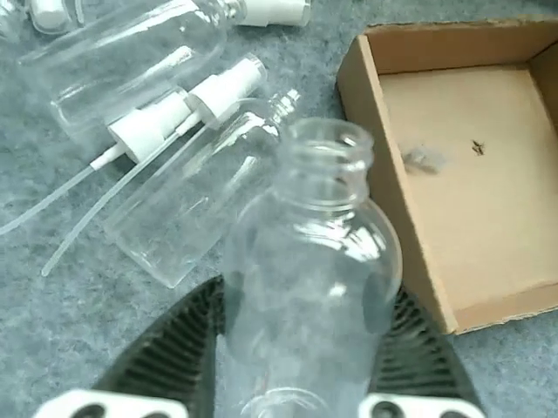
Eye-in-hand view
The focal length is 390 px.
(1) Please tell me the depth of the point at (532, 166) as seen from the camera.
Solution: The camera is 24.8 cm from the point at (532, 166).
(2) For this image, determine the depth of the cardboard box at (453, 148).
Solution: It's about 24.1 cm away.
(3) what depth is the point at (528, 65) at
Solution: It's roughly 26.7 cm from the lens.
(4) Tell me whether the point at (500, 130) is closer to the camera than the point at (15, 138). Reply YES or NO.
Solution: NO
